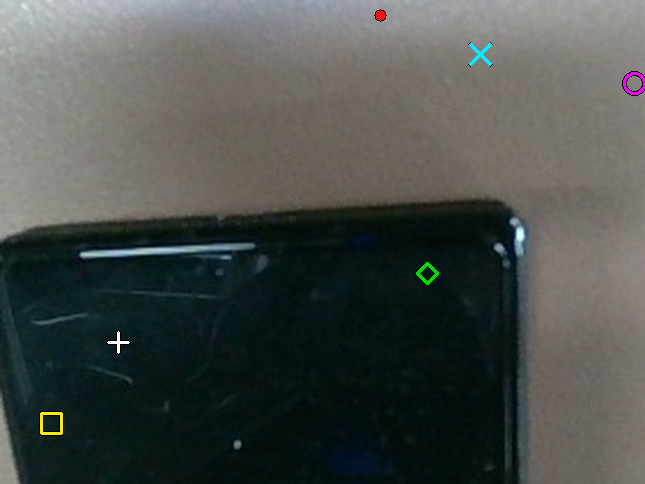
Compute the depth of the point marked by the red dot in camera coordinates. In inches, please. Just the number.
4.7
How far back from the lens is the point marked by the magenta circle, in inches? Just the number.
4.7
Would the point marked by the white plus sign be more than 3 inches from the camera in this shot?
yes
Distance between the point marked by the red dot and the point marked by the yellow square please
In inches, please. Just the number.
2.7
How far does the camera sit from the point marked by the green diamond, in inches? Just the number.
4.5
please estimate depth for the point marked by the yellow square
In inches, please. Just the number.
4.7
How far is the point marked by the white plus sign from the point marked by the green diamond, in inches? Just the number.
1.6
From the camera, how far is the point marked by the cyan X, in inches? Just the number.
4.7
